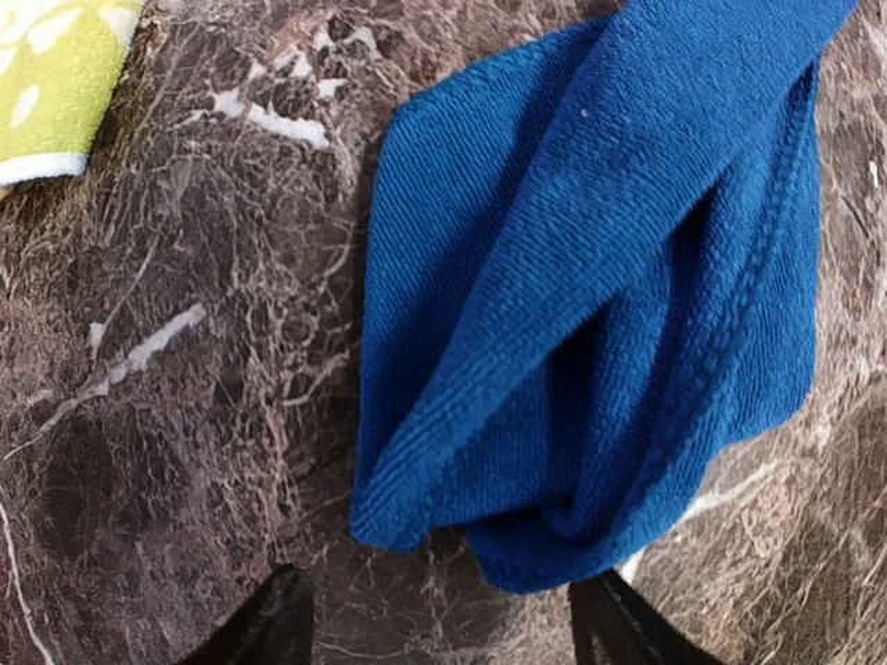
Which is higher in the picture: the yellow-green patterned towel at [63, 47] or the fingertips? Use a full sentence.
The yellow-green patterned towel at [63, 47] is higher in the picture.

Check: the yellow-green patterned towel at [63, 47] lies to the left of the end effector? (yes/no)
Yes.

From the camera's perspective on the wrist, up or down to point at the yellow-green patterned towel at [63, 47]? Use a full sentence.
The gripper, to aim squarely at the yellow-green patterned towel at [63, 47], must move in the image up.

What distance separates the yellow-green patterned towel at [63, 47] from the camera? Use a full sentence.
Measured from the camera, the yellow-green patterned towel at [63, 47] is 9.4 cm away.

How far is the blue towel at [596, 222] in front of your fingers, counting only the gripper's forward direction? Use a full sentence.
The along-axis distance from the fingertips to the blue towel at [596, 222] works out to 1.4 cm.

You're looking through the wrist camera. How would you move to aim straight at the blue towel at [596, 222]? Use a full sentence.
Getting the TCP in line with the blue towel at [596, 222] takes 2.5 cm to the right and 7.3 cm up.

